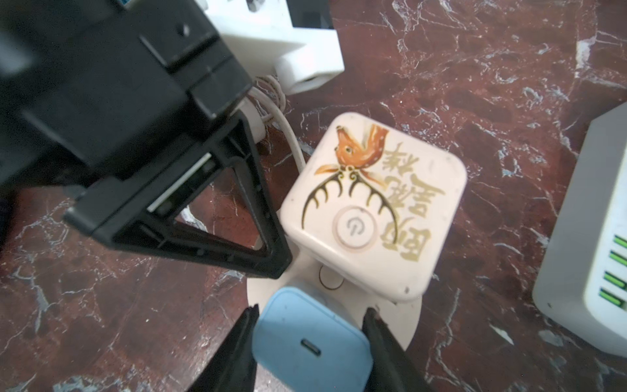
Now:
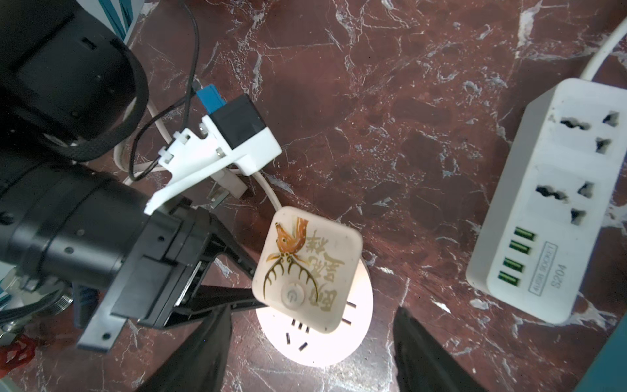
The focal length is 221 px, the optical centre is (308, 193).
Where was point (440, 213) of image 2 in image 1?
[499, 215]
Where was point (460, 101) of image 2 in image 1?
[520, 104]
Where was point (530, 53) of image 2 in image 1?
[589, 76]
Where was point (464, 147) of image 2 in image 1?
[526, 149]
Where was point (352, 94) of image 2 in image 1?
[402, 75]
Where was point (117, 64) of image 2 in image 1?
moved
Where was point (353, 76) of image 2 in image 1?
[405, 59]
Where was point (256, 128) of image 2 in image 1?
[323, 23]
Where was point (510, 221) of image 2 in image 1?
[608, 225]
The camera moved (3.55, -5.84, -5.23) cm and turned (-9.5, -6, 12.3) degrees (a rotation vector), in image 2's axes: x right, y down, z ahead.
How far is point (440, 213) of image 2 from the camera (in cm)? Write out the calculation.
In image 1: (499, 215)
Lens distortion: small
With the camera's turn undone = (499, 215) rotated by (9.5, 6, -12.3) degrees = (543, 130)
Shift in x = 543 - 440 = 103 px
Pixels from centre = 543 - 308 = 235 px
Depth = (focal length * move right - pixels from centre * move ahead) / shift = (221 * 3.55 - 235 * (-5.23)) / 103 = (784.55 - (-1229.05)) / 103 = 2013.6 / 103 = 19.5 cm
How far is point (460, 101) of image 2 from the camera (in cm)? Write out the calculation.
In image 1: (520, 104)
Lens distortion: small, but non-square pixels can throw off triangulation
Estimated depth: about 20.3 cm
